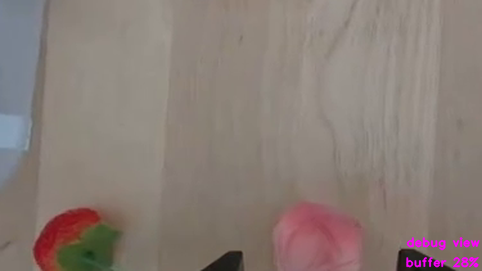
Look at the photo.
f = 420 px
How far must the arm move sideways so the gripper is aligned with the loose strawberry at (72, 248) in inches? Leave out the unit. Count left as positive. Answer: 3.0
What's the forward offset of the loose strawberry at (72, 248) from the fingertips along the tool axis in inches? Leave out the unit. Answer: 0.9
